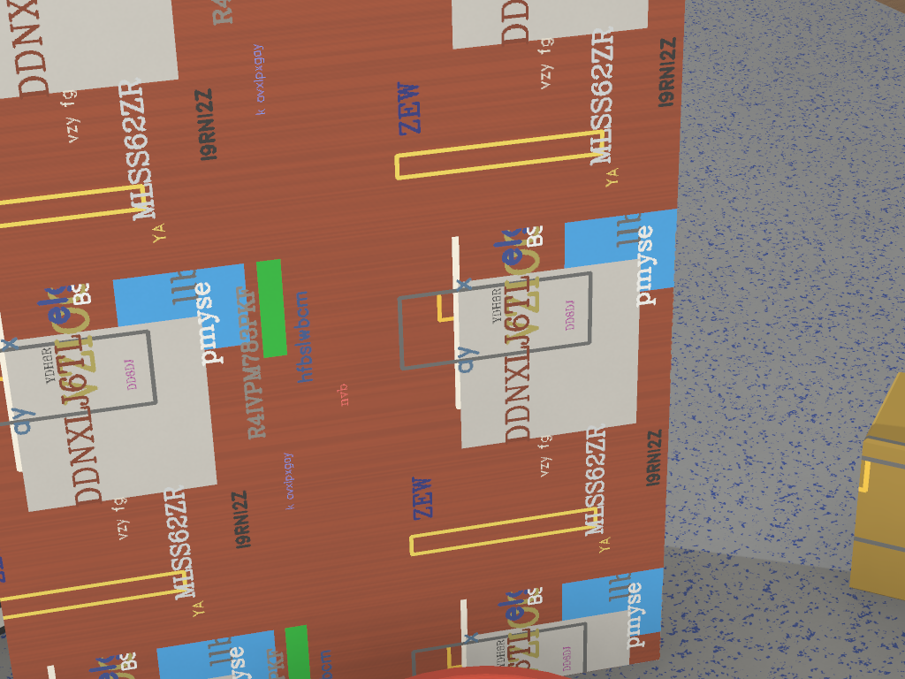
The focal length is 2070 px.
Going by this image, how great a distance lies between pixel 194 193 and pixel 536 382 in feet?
0.307

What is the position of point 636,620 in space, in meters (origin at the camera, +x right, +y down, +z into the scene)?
(0.046, 0.070, 0.515)

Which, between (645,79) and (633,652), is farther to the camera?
(633,652)

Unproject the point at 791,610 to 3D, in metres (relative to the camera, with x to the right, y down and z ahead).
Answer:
(0.089, 0.071, 0.540)

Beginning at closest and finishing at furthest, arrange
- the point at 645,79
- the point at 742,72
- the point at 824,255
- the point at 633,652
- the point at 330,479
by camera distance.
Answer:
the point at 645,79 < the point at 330,479 < the point at 633,652 < the point at 824,255 < the point at 742,72

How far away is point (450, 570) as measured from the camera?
49.4 cm

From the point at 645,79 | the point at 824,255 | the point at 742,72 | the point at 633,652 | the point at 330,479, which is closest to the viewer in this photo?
the point at 645,79

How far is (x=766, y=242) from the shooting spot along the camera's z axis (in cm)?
71.7

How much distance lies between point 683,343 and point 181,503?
0.779 ft

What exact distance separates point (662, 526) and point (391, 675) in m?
0.076

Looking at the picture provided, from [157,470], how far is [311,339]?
46 mm

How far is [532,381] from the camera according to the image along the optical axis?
1.549ft

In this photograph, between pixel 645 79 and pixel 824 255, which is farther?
pixel 824 255

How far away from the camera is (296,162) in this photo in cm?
43.1

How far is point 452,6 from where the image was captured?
0.422 metres

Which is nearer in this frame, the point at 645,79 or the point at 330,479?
the point at 645,79

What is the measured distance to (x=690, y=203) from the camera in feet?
2.439

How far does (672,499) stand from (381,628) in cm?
12.0

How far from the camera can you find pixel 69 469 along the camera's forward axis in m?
0.456

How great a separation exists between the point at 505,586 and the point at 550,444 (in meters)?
0.041

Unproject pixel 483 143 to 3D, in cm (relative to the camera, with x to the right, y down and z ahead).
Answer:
(0.7, -4.2, 43.9)

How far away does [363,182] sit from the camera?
1.435 feet

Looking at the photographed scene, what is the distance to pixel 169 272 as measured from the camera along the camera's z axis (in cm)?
43.7
